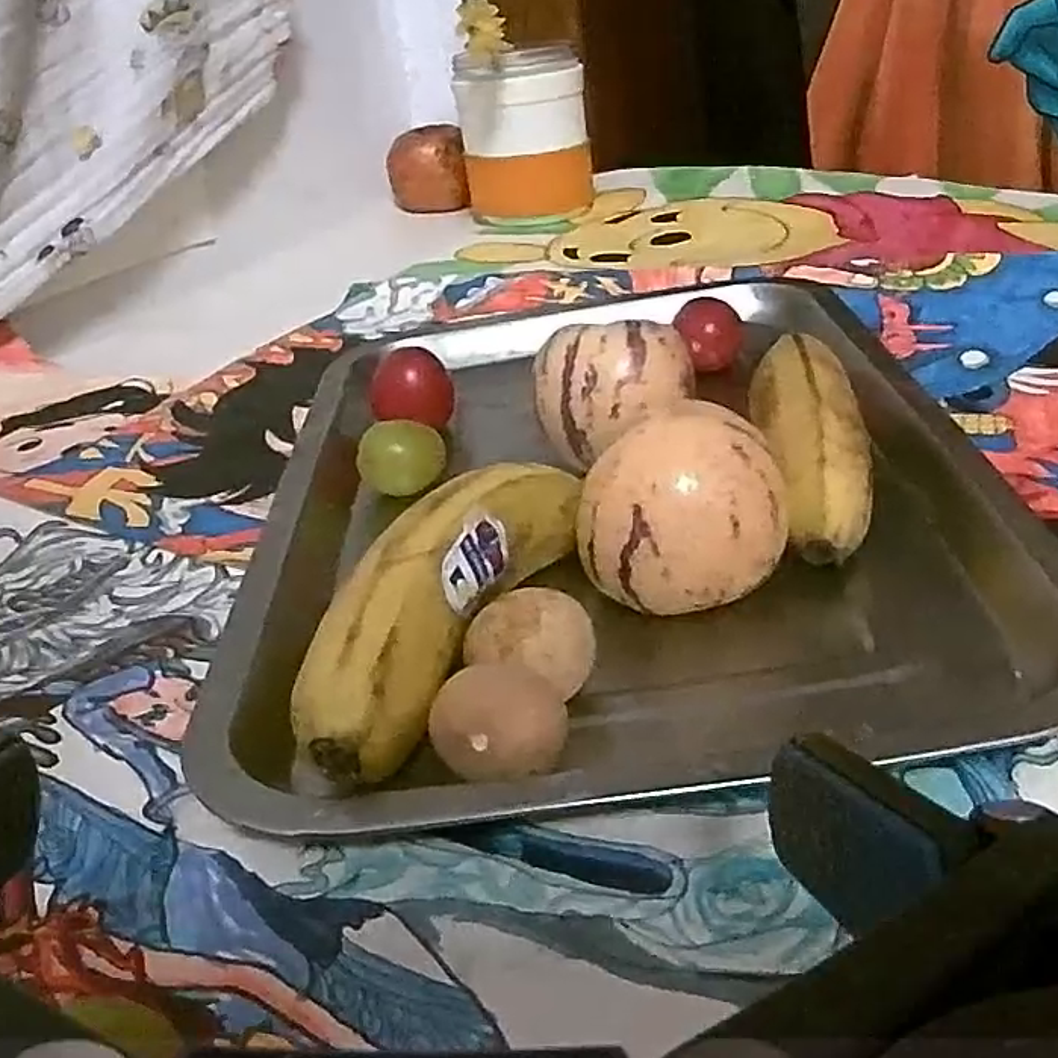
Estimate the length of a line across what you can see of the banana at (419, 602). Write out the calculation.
True size ≈ 2.9 cm
Endpoints: (361, 557), (462, 636)
Size in the image = √((462 - 361)² + (636 - 557)²) = 128 px
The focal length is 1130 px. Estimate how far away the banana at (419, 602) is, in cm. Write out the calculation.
Distance = focal length × true size / size in the image = 1130 × 2.9 / 128 = 25.6 cm
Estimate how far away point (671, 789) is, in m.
0.197
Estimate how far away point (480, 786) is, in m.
0.207
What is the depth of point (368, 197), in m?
0.784
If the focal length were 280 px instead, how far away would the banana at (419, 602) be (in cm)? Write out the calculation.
Distance = focal length × true size / size in the image = 280 × 2.9 / 128 = 6.3 cm
